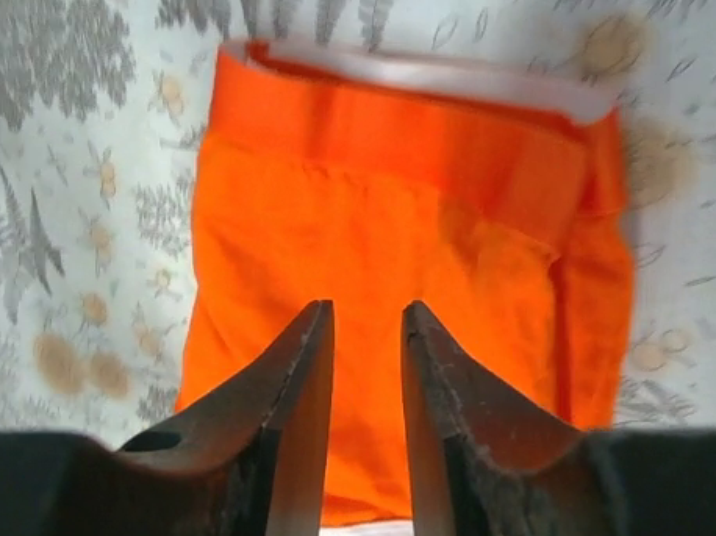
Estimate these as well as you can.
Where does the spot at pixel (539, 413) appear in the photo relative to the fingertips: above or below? below
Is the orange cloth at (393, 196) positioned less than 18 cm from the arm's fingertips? yes
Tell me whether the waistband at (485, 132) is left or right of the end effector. right
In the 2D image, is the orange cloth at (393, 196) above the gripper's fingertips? yes
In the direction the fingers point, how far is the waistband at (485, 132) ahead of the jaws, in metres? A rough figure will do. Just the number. 0.08
